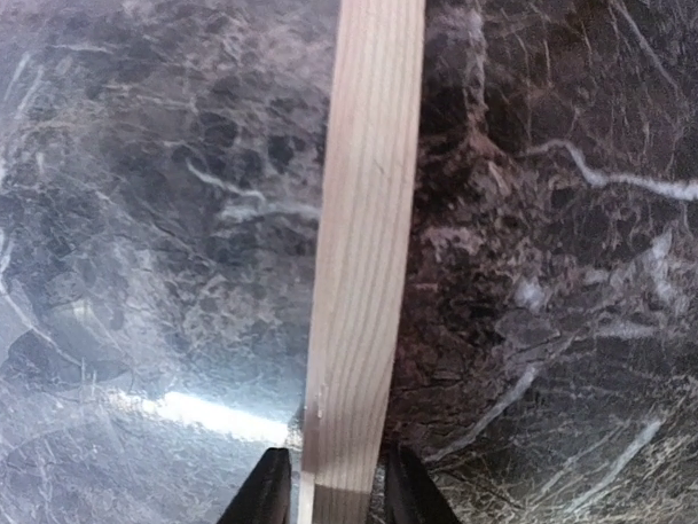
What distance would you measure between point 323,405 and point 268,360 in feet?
0.083

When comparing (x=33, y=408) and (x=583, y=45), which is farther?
(x=33, y=408)

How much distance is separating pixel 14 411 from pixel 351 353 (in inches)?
6.72

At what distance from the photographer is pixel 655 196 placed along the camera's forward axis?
0.282 ft

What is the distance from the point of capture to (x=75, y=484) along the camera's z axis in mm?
127

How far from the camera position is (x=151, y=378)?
0.112m

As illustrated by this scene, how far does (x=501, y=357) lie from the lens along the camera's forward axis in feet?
0.317

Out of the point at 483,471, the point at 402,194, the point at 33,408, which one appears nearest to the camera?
the point at 402,194

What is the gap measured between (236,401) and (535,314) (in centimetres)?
8.8

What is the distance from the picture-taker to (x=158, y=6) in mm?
99

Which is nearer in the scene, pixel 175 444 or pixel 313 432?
pixel 313 432

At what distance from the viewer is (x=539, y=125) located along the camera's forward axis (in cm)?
8.9

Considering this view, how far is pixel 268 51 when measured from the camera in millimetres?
96

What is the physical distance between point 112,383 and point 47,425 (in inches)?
2.24

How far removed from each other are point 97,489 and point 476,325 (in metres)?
0.163

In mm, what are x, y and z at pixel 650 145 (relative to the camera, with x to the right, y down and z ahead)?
(85, -33, 84)

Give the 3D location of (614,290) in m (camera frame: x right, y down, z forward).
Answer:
(0.073, 0.008, 0.090)

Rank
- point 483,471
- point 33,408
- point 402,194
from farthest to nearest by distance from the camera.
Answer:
point 33,408 → point 483,471 → point 402,194

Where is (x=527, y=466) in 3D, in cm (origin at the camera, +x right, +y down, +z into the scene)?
(5.4, 6.1, 9.9)

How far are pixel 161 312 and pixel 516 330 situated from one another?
101mm

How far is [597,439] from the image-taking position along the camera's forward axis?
95 mm

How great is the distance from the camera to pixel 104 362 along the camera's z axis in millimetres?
115

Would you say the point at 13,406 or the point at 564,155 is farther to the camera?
the point at 13,406
